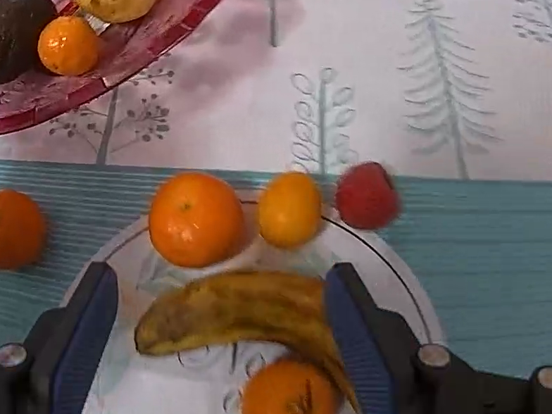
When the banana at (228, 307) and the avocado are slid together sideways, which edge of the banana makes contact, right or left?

left

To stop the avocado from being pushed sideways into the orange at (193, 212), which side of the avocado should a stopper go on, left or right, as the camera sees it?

right

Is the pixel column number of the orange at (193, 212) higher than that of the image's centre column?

no

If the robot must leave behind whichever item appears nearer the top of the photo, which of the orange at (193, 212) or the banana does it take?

the banana

